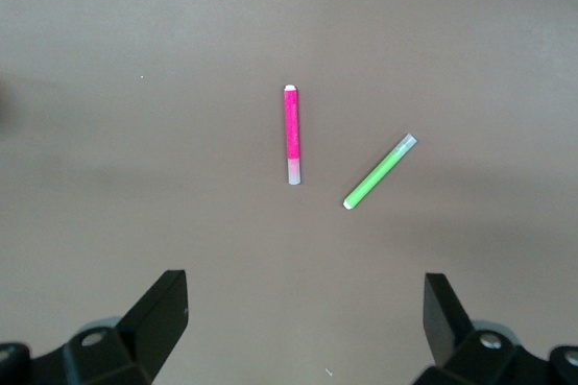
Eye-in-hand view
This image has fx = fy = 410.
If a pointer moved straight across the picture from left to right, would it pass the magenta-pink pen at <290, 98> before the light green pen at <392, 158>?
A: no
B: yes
B
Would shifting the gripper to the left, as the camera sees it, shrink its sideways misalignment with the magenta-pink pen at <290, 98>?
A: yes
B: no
A
